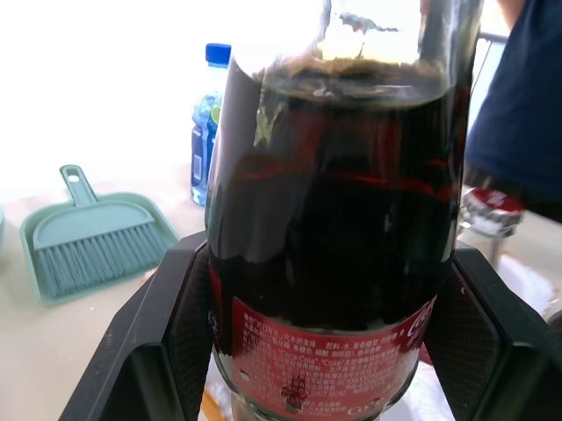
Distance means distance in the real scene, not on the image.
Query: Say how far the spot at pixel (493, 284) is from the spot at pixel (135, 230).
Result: 377 millimetres
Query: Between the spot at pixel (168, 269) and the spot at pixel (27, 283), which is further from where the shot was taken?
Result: the spot at pixel (27, 283)
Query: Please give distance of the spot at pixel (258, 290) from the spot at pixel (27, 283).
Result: 347 millimetres
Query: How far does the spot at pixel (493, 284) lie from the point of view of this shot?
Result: 68 millimetres
